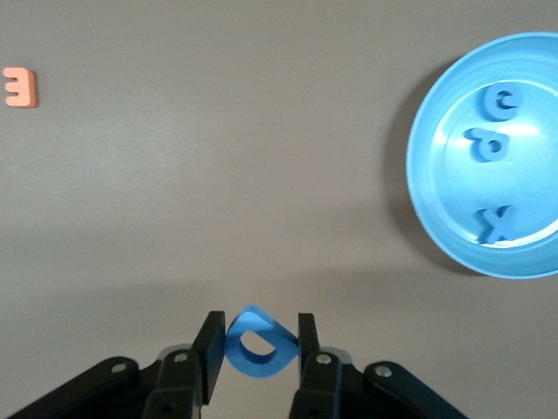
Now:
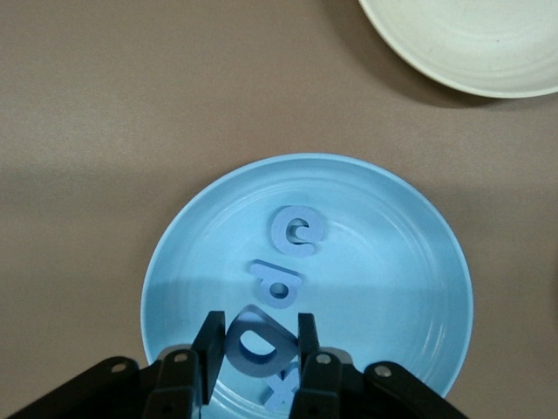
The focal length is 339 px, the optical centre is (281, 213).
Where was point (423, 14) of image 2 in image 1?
out of view
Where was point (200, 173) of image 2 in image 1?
[424, 69]
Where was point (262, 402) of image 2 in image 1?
[484, 239]
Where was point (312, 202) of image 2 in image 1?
[512, 78]
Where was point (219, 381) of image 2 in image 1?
[452, 225]
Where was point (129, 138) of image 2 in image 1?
[372, 49]
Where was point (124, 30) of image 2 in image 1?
out of view
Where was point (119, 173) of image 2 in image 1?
[366, 76]
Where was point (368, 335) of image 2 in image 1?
out of view
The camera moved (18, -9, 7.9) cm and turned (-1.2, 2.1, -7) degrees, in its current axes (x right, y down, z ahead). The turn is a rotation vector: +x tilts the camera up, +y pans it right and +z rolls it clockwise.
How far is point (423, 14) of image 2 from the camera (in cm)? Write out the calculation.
Same point in image 1: out of view, so can't triangulate
Depth ~ 20.1 cm
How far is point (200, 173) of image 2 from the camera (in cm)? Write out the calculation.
Same point in image 1: (424, 69)
Lens distortion: small
Corrected for the turn = (424, 69) rotated by (1.2, -2.1, 7) degrees = (427, 81)
Shift in x = 427 - 200 = 227 px
Pixels from centre = 427 - 281 = 146 px
Depth = (focal length * move right - pixels from centre * move ahead) / shift = (339 * 18 - 146 * 7.9) / 227 = (6102 - 1153.4) / 227 = 4948.6 / 227 = 21.8 cm
